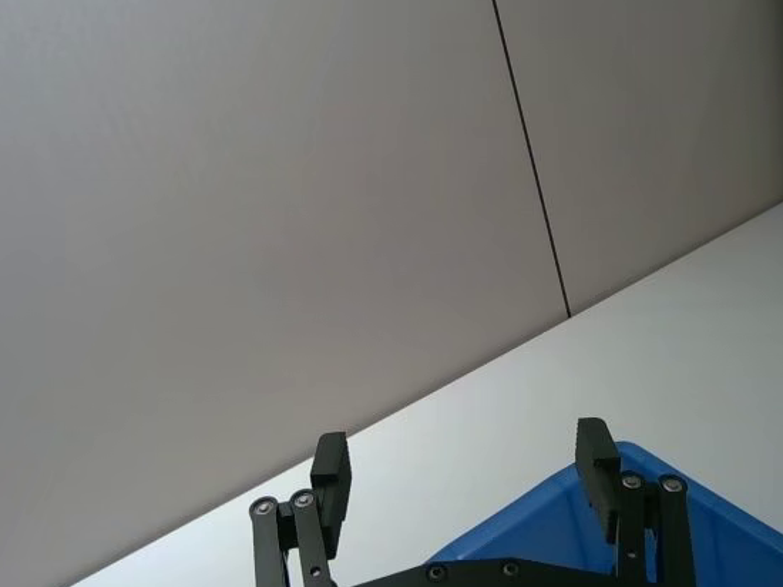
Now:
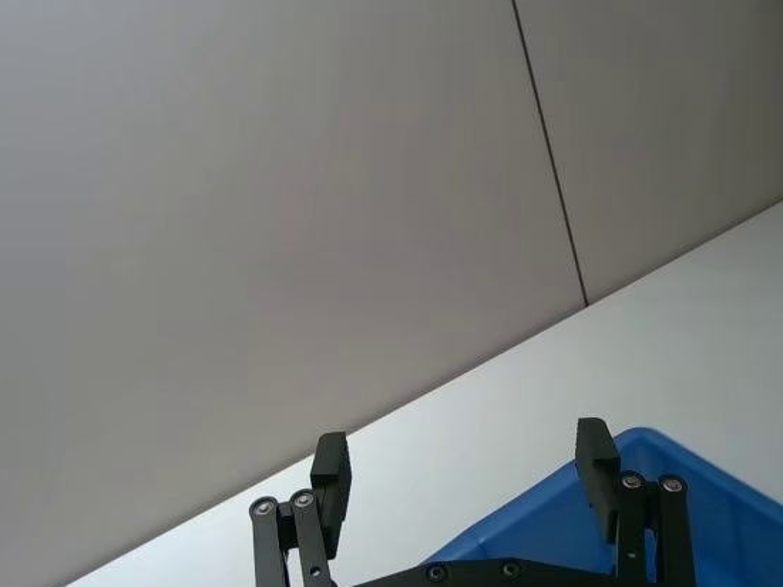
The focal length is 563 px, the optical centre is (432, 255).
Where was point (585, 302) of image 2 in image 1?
[568, 313]
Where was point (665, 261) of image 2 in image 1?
[648, 271]
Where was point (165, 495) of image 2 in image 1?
[146, 507]
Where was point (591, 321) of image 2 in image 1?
[577, 330]
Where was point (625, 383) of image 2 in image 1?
[608, 395]
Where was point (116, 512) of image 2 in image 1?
[94, 525]
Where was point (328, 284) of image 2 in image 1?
[313, 294]
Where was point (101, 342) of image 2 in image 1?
[82, 352]
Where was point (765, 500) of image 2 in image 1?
[744, 516]
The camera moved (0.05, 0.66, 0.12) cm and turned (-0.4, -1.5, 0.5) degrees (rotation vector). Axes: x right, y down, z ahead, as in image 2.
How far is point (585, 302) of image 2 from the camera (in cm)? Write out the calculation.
In image 1: (568, 313)
Lens distortion: small
Without the rotation = (568, 313) rotated by (0.4, 1.5, -0.5) degrees = (584, 308)
Parallax in y = 308 − 302 = 6 px, too small to triangulate
Depth by eye ≈ 66.2 cm
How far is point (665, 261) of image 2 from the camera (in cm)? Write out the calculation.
In image 1: (648, 271)
Lens distortion: small
Without the rotation = (648, 271) rotated by (0.4, 1.5, -0.5) degrees = (665, 265)
Parallax in y = 265 − 261 = 4 px, too small to triangulate
Depth by eye ≈ 70.7 cm
